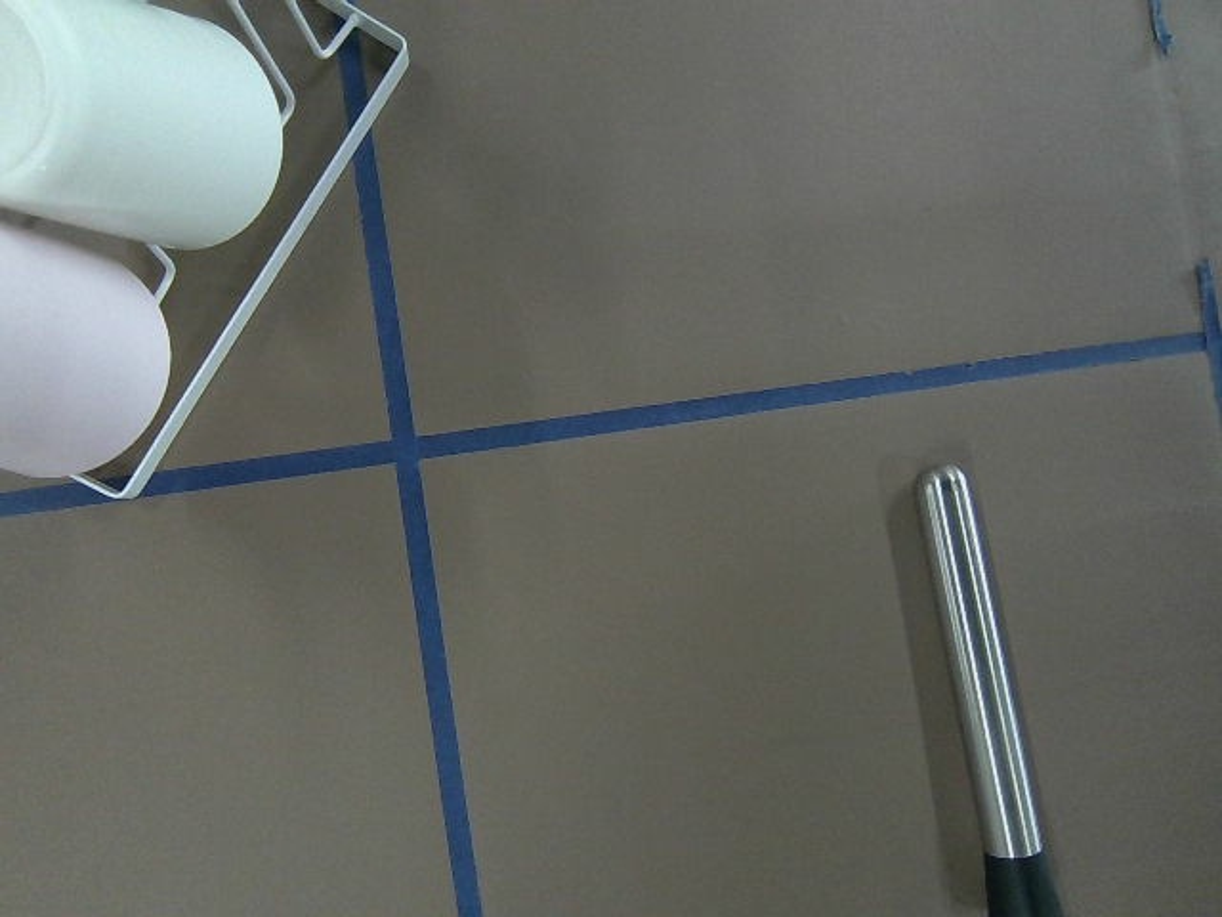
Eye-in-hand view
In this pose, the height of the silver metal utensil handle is 2.1cm.
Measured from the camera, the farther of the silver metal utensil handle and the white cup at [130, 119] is the silver metal utensil handle.
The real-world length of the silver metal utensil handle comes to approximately 17.5cm.
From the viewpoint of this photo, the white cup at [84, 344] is 25.3cm away.
